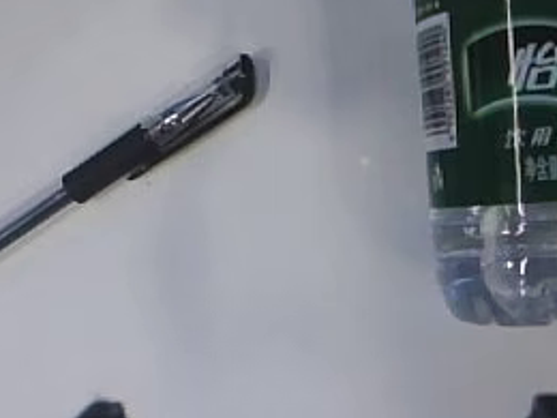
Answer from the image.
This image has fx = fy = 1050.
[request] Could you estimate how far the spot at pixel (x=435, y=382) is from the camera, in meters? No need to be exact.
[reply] 0.29 meters from the camera.
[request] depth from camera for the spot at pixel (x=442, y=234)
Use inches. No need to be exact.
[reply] About 10 inches from the camera.
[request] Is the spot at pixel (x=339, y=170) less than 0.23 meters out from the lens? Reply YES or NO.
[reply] NO
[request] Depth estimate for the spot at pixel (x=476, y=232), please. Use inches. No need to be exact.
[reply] 9 inches.
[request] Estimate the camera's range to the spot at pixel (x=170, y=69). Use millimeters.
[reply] Maybe 313 millimeters.
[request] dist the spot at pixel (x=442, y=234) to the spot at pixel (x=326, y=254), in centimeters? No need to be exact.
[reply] Best guess: 6 centimeters.
